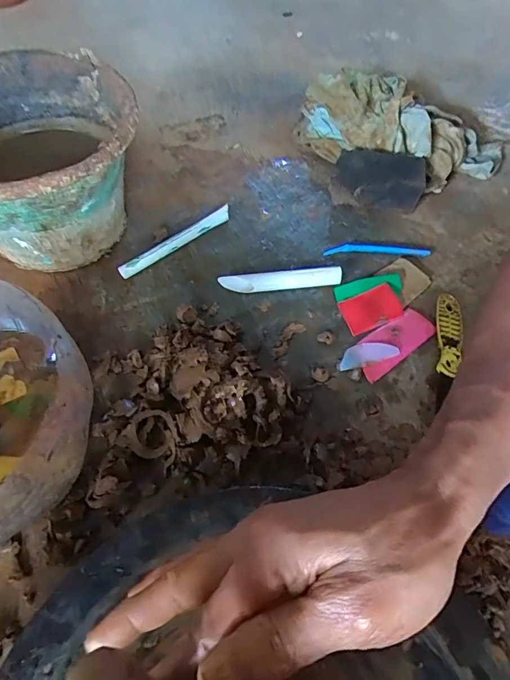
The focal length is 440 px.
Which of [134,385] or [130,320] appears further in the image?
[130,320]

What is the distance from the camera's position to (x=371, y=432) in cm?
45.8

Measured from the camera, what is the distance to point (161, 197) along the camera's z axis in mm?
636

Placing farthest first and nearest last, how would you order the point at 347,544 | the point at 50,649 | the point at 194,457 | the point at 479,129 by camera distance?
the point at 479,129 > the point at 194,457 > the point at 50,649 > the point at 347,544

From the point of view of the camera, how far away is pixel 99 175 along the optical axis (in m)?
0.450

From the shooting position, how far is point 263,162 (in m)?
0.675

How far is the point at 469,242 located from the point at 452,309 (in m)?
0.127

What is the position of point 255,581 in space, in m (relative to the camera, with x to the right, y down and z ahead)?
(0.000, 0.104, 0.189)

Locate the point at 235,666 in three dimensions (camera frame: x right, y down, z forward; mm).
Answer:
(-7, 126, 169)

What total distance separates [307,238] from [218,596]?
486 millimetres

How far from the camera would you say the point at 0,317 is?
0.459 metres

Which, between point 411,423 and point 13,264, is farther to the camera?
point 13,264

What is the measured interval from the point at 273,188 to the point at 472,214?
284 millimetres

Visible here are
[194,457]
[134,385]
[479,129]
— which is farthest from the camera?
[479,129]

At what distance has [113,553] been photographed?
12.33 inches

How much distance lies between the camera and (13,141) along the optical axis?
23.03 inches

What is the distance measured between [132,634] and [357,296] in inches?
16.33

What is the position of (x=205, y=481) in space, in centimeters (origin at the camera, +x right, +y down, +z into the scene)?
(-4.9, 13.8, 43.0)

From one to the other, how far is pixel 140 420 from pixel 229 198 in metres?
0.349

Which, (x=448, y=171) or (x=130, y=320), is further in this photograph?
(x=448, y=171)

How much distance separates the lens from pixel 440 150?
61.3 centimetres

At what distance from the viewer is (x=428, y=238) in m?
0.594

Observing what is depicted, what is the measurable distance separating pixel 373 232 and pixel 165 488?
16.88 inches
